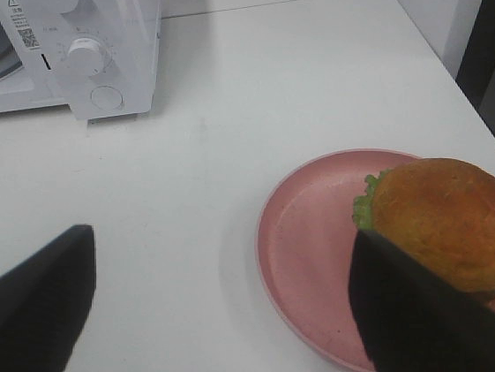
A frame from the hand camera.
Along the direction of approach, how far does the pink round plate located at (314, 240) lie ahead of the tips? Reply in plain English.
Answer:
It's 22.9 cm.
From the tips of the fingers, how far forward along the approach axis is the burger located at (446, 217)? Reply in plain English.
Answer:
Close to 13.4 cm.
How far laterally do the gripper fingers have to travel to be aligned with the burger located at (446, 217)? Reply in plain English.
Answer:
Approximately 13.7 cm to the right.
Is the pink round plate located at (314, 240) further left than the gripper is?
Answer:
no
